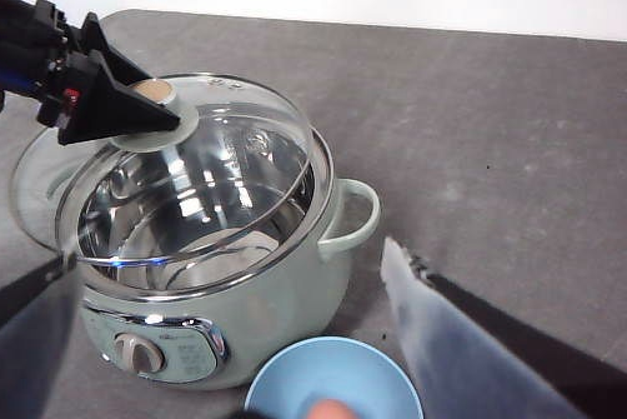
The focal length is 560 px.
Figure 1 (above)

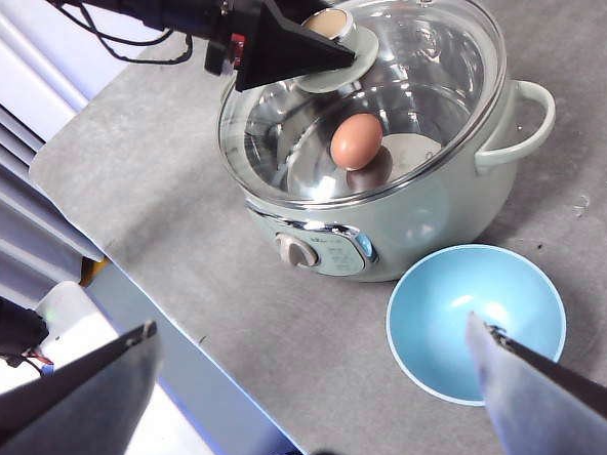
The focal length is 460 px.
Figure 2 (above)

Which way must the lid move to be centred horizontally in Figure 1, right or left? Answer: right
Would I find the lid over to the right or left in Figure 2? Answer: right
